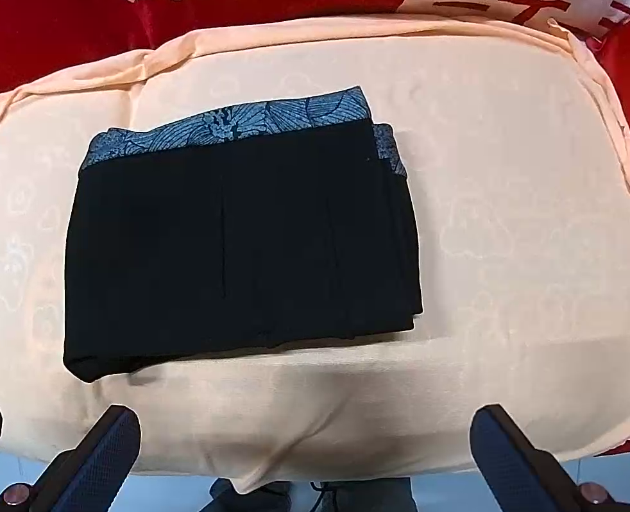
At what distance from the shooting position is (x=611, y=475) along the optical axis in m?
0.69

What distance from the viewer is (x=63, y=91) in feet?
1.42

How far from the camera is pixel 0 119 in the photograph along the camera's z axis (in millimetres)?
429

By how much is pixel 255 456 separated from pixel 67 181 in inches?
14.65

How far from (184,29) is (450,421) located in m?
0.52

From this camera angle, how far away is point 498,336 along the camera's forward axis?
307 mm

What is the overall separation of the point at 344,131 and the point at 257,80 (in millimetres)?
182

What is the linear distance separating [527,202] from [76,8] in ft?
1.82

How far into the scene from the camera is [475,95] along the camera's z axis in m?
0.38

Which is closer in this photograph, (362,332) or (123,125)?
(362,332)

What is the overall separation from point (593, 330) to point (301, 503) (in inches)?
25.54

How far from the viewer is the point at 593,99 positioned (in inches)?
14.68

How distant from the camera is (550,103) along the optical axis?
0.37 m

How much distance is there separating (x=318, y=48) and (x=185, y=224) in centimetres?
27.5

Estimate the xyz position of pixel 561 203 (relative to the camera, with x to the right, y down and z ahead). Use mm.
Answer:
(243, -59, 333)

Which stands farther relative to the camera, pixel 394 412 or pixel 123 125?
pixel 123 125

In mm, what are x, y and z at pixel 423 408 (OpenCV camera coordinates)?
(92, 126, 304)

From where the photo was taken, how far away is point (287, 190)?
0.28m

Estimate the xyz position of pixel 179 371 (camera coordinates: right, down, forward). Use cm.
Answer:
(-12.0, 10.0, 32.3)

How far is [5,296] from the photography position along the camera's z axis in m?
0.35

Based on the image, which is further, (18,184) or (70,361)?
(18,184)
